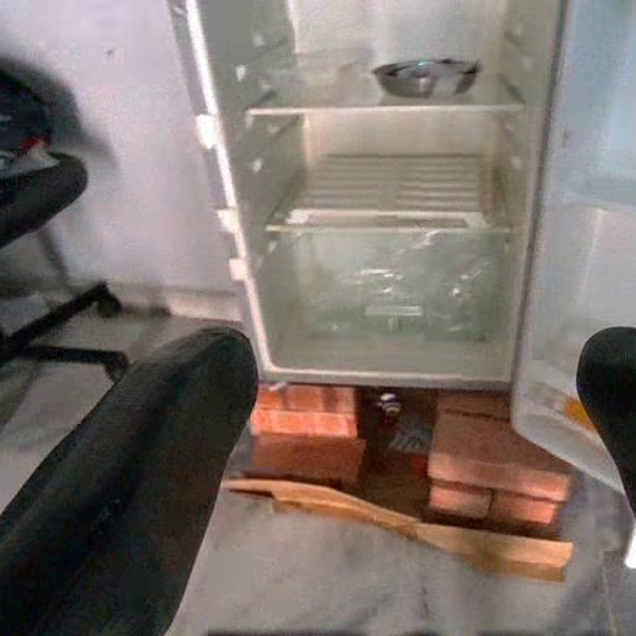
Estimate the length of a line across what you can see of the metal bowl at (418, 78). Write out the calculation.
Real span: about 13.6 cm
Endpoints: (378, 80), (476, 76)
Apparent span = sqrt((476 - 378)^2 + (80 - 76)^2) = 98 px
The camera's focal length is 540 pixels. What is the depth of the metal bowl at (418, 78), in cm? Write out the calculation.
Depth = focal length * real span / apparent span = 540 * 13.6 / 98 = 74.9 cm
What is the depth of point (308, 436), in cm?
102.1
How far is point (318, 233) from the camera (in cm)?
88.1
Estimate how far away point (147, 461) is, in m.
0.064
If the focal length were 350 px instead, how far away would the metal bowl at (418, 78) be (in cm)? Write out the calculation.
Depth = focal length * real span / apparent span = 350 * 13.6 / 98 = 48.6 cm
